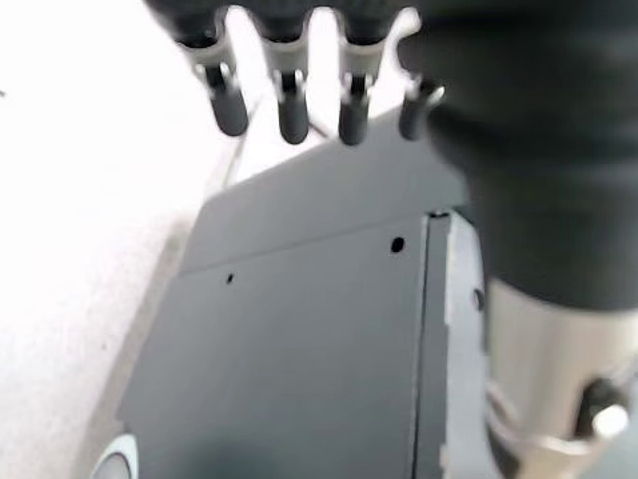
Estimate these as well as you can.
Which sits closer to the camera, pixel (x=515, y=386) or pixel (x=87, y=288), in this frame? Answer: pixel (x=515, y=386)
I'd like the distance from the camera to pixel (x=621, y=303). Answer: 6 cm
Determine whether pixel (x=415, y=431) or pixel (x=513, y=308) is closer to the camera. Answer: pixel (x=513, y=308)
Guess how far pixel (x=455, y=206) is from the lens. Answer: 24 cm
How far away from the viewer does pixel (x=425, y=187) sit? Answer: 26 cm
